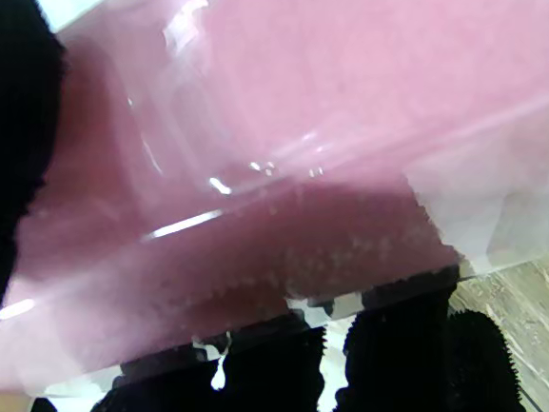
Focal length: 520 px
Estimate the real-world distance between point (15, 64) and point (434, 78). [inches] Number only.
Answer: 2.1
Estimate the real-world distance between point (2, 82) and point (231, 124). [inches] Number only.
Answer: 1.2
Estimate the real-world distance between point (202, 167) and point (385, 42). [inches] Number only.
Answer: 1.2
